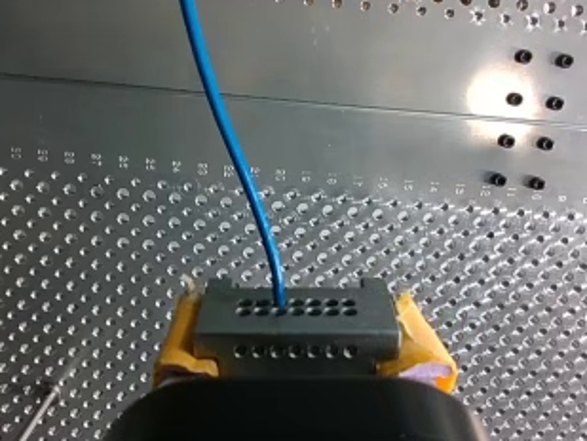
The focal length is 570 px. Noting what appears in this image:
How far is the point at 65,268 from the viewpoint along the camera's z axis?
457 mm

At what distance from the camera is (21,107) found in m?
0.42

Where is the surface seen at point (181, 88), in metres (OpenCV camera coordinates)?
(-0.082, -0.096, 0.420)

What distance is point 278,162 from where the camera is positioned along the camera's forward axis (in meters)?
0.44

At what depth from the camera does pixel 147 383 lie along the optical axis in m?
0.49

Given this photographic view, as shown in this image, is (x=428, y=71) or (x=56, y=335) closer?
(x=428, y=71)

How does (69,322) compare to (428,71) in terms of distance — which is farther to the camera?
(69,322)

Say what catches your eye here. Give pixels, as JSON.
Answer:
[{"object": "grey connector", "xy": [297, 322]}]

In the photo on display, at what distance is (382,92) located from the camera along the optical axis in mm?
424

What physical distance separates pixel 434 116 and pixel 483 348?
0.20 m

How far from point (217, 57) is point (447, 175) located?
194 mm

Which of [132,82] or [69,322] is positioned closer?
[132,82]

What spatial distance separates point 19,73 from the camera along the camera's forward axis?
1.360 ft

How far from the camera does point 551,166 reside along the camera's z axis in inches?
17.40

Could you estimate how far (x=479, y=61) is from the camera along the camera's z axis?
0.42 m

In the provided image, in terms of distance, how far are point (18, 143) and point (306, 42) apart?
0.23 metres

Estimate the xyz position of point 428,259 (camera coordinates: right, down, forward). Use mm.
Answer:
(109, 31, 462)

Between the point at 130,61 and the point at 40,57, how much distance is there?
2.49 inches
